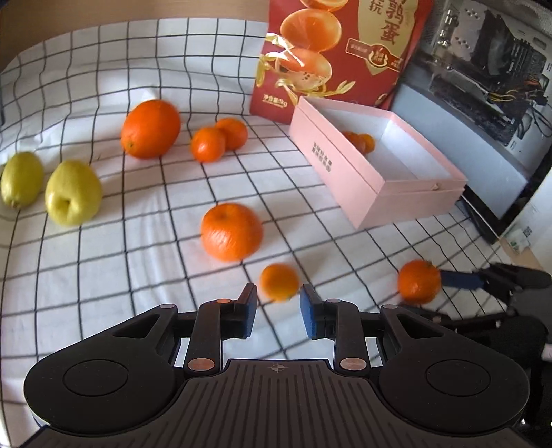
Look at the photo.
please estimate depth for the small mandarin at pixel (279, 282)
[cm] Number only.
18.6
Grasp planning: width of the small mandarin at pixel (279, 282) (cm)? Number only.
3.1
